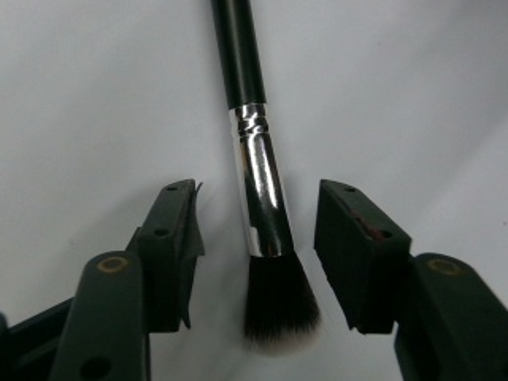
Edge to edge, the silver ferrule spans 1 centimeter.
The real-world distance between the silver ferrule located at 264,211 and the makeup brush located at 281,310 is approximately 3 centimeters.
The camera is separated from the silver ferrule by 10 centimeters.
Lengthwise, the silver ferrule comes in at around 4 centimeters.
